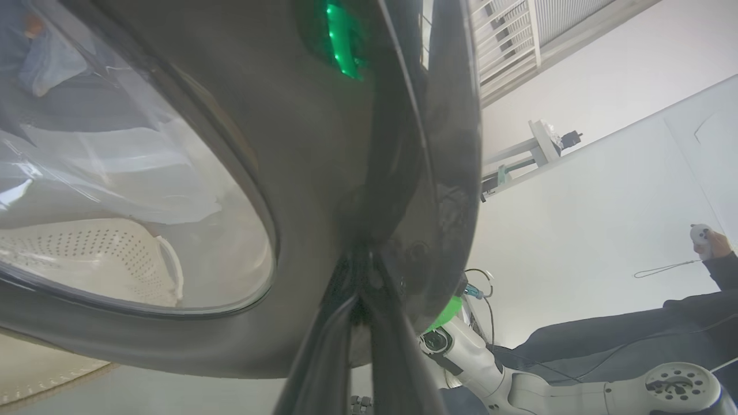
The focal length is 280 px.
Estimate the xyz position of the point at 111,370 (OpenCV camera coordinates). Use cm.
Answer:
(-42.4, 27.9, 43.7)

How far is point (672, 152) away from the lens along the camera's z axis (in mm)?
929

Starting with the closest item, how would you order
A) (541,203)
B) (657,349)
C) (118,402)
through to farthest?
1. (118,402)
2. (657,349)
3. (541,203)

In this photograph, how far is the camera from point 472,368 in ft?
1.384

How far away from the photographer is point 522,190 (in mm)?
1183

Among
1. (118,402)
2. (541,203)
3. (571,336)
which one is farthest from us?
(541,203)

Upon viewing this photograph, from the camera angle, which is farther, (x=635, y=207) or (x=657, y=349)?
(x=635, y=207)

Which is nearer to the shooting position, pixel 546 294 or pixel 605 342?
pixel 605 342

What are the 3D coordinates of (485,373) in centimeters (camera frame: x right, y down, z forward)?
(17.7, 26.0, 41.8)

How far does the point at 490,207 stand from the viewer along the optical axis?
124.7 cm

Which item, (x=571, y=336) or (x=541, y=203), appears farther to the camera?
(x=541, y=203)

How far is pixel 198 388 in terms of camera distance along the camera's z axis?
50.9 cm

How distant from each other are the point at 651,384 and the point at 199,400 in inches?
27.02

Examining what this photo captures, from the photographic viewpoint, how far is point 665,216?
37.97 inches

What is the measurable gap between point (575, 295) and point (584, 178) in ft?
1.610

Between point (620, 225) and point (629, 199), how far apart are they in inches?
4.07

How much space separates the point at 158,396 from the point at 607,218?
143.9 cm

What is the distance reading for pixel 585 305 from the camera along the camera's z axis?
1128 mm

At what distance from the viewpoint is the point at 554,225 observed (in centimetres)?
114.3

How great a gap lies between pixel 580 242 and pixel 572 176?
271 millimetres

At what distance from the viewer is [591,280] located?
110.9cm

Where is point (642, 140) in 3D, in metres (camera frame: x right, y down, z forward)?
(0.984, -0.220, 0.967)

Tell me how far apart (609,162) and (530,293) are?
61.7 centimetres
